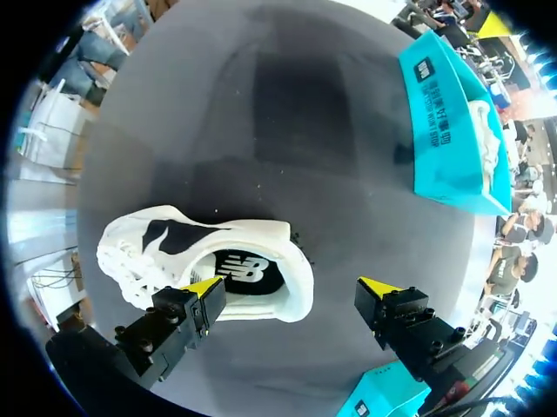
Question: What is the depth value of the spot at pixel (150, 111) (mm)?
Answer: Somewhere near 192 mm.

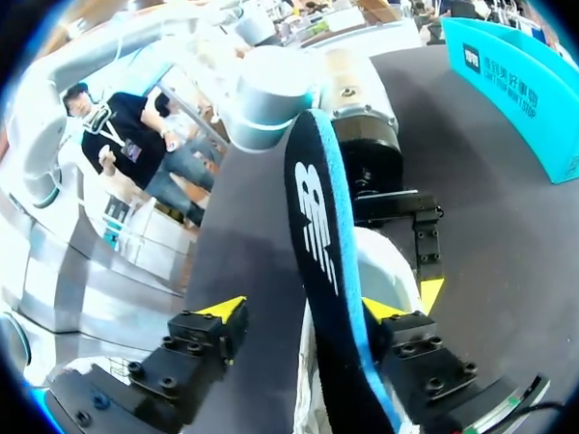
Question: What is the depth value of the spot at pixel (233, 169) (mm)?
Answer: Somewhere near 471 mm.

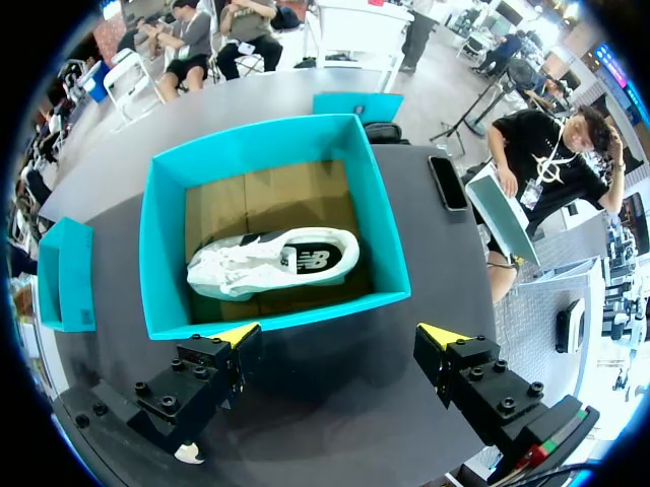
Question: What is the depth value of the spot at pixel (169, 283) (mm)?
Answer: Somewhere near 274 mm.

